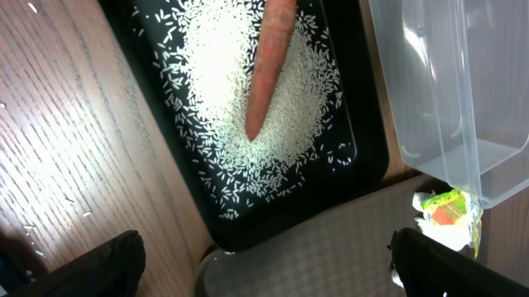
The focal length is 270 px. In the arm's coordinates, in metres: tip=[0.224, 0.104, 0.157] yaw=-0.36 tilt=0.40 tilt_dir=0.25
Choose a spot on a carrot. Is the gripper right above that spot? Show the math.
Carrot: at (278, 21)
Going straight down, the gripper lands at: (207, 145)
Gap right in the picture ≈ 0.056 m
Gap up in the picture ≈ 0.104 m
Picture right, in the arm's axes = (cos(yaw), sin(yaw)) = (cos(-0.36), sin(-0.36)) = (0.936, -0.352)
Picture up, in the arm's axes = (-sin(yaw), cos(yaw)) = (0.352, 0.936)
Move = gap right · picture right + gap up · picture up = 0.056 · (0.936, -0.352) + 0.104 · (0.352, 0.936) = (0.089, 0.078) m
New position = tip + move = (0.224, 0.104) + (0.089, 0.078) = (0.313, 0.182) m
Distance to move = √(0.089² + 0.078²) = 0.118 m
Lined up (within 0.02 m)? 0.118 ≥ 0.02, so no
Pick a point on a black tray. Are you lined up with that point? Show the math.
Black tray: at (339, 182)
Going straight down, the gripper lands at: (207, 145)
Gap right in the picture ≈ 0.139 m
Gap up in the picture ≈ -0.049 m
Picture right, in the arm's axes = (cos(yaw), sin(yaw)) = (cos(-0.36), sin(-0.36)) = (0.936, -0.352)
Picture up, in the arm's axes = (-sin(yaw), cos(yaw)) = (0.352, 0.936)
Move = gap right · picture right + gap up · picture up = 0.139 · (0.936, -0.352) + (-0.049) · (0.352, 0.936) = (0.113, -0.095) m
New position = tip + move = (0.224, 0.104) + (0.113, -0.095) = (0.337, 0.009) m
Distance to move = √(0.113² + (-0.095)²) = 0.148 m
Lined up (within 0.02 m)? 0.148 ≥ 0.02, so no
